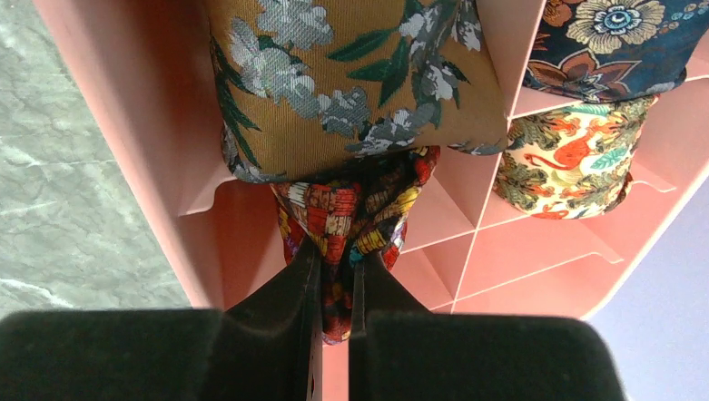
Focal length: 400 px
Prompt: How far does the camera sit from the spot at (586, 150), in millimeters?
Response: 157 millimeters.

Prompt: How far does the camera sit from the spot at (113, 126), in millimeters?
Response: 78 millimeters.

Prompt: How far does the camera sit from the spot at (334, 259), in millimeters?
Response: 109 millimeters.

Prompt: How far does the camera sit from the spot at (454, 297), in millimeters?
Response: 217 millimeters.

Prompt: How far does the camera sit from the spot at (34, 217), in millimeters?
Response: 175 millimeters.

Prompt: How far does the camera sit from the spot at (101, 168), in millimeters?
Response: 171 millimeters.

